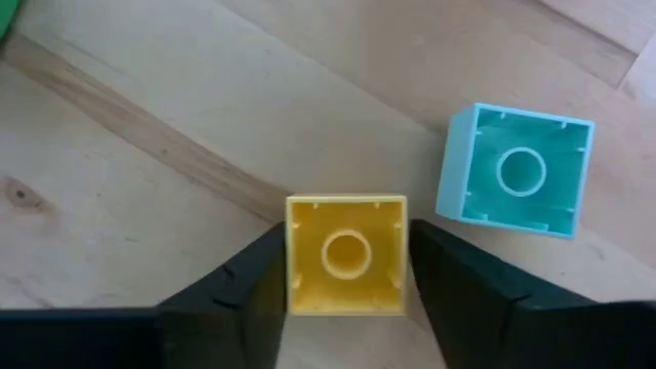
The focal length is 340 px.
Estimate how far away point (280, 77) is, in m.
0.113
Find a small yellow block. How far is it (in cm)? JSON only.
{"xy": [344, 269], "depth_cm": 9.8}
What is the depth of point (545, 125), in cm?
9.0
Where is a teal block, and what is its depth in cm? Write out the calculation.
Pixel: (518, 168)
Opposite edges: (505, 228), (524, 110)
Size in pixels = √((524 − 505)² + (228 − 110)²) = 120 px
Physical size ≈ 3.1 cm
Depth = focal length × physical size / size in pixels = 340 × 3.1 / 120 = 8.8 cm
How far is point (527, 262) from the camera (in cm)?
11.1
